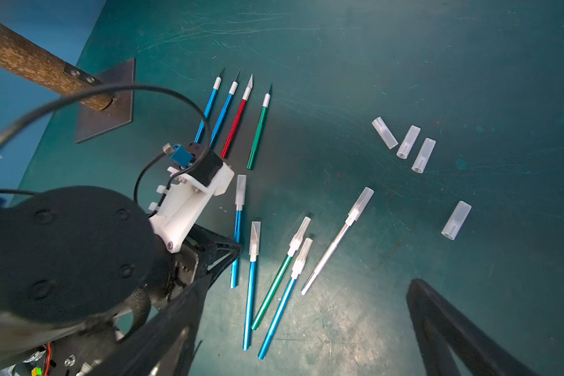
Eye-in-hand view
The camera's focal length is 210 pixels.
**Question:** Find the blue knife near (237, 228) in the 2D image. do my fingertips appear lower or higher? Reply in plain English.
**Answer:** In the 2D image, the fingertips appear lower than the blue knife near (237, 228).

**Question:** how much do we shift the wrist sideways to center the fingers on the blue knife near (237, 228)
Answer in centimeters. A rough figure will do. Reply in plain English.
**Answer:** To line the gripper up with the blue knife near (237, 228), it needs to move 9 centimeters to the left.

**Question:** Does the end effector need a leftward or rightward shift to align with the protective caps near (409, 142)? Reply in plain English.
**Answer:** Aligning the TCP with the protective caps near (409, 142) requires a shift to the right.

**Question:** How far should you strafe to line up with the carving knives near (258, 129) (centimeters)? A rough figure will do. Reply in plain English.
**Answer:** The side-to-side move that centers the gripper on the carving knives near (258, 129) is 7 centimeters to the left.

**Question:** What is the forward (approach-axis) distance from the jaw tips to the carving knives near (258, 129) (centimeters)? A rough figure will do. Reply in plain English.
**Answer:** Only counting the approach direction, the carving knives near (258, 129) is forward of the fingertip plane by 25 centimeters.

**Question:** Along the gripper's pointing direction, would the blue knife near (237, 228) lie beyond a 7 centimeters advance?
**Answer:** yes

